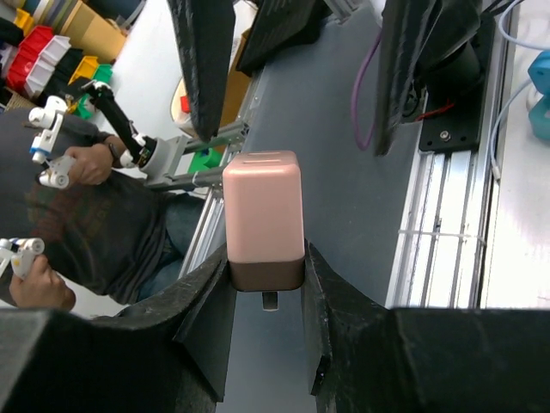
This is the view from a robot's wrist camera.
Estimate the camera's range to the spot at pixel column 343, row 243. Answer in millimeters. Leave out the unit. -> 472
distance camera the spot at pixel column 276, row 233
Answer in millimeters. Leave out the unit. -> 113
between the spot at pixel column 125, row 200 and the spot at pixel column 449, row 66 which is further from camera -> spot at pixel column 125, row 200
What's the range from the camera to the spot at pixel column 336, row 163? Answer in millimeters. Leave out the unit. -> 548
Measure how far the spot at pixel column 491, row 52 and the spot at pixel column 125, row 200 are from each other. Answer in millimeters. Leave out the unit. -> 920
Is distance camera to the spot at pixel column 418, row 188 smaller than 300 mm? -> nope
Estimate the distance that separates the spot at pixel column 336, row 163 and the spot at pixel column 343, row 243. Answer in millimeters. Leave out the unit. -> 142
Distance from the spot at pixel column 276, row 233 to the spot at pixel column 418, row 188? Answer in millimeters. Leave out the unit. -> 360
